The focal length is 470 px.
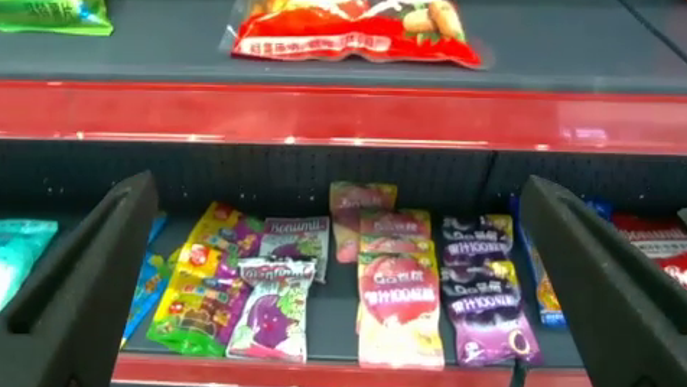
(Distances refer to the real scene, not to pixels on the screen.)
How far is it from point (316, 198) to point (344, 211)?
0.052m

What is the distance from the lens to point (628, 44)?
0.397 m

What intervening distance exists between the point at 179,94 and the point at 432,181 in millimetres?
538

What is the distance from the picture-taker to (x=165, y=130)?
32.7cm

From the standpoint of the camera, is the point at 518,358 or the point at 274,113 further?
the point at 518,358

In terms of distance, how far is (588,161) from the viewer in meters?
0.789

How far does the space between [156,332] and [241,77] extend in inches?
16.56

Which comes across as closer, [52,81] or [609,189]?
[52,81]

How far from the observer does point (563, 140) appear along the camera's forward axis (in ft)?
1.118

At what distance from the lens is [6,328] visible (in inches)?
2.91

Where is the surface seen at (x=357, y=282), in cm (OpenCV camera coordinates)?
(1.9, 13.2, 70.3)

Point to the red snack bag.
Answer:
(349, 2)

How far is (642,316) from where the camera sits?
0.086 m

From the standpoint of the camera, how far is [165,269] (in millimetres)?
685

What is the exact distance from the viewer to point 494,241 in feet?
2.483

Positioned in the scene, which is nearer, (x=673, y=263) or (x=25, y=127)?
(x=25, y=127)

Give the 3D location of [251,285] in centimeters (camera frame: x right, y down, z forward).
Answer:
(-12.9, 13.0, 66.0)

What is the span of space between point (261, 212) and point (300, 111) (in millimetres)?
491
